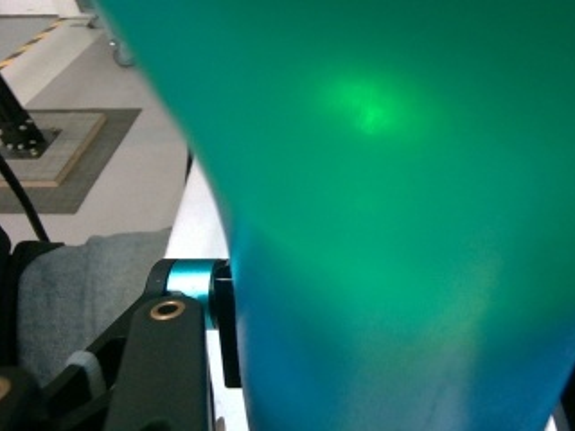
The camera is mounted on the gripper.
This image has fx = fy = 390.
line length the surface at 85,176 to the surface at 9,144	31.0 centimeters
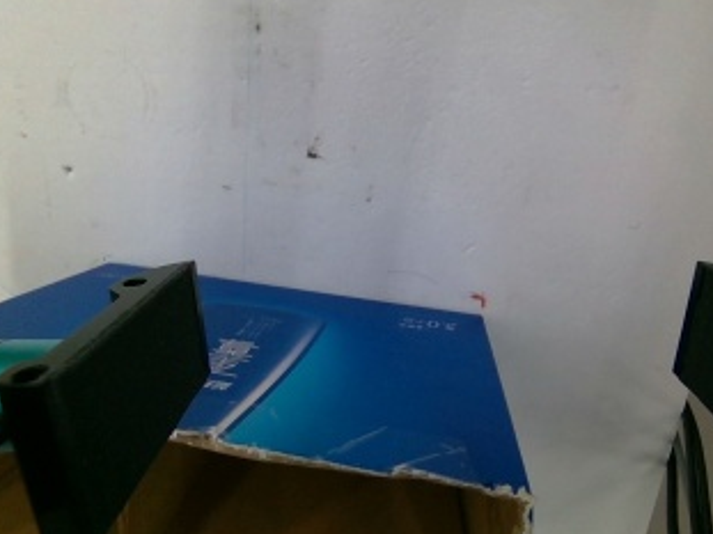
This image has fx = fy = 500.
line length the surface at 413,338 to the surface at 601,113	16.6 centimeters
